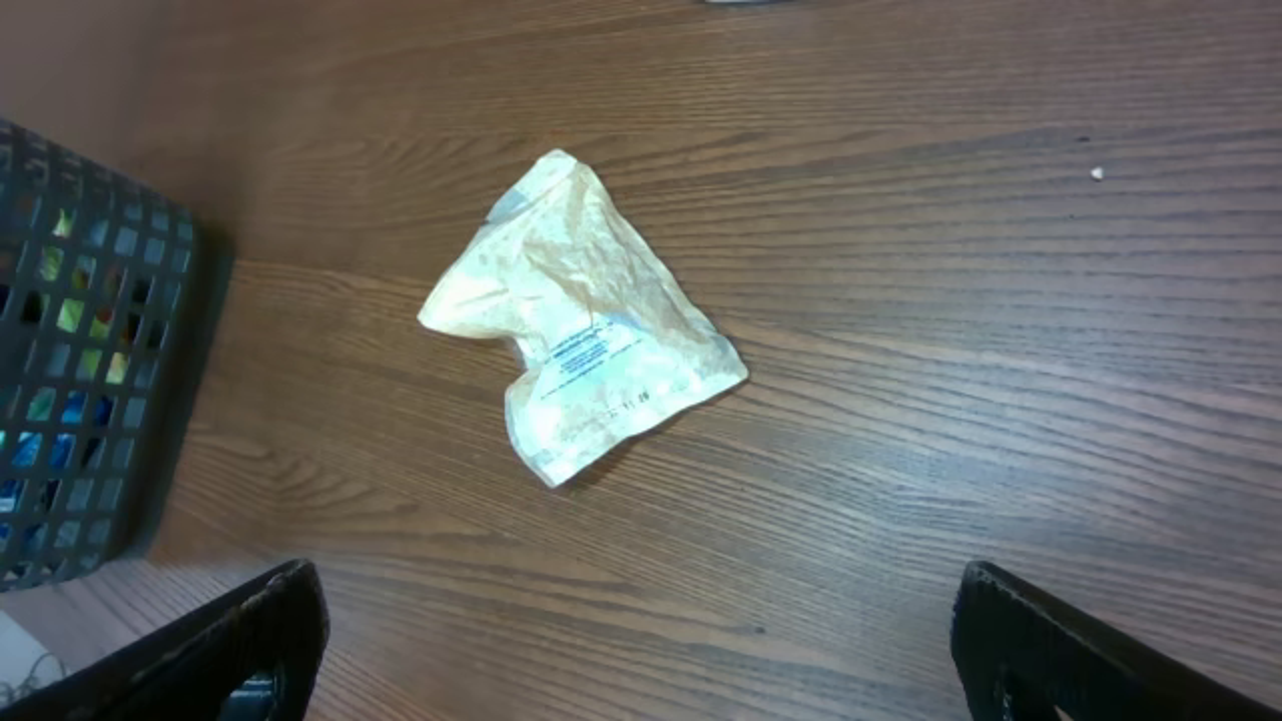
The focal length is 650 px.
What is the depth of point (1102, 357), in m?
0.294
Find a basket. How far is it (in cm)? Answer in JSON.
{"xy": [113, 269], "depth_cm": 53.6}
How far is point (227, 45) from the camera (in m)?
0.740
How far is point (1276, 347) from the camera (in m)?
0.267
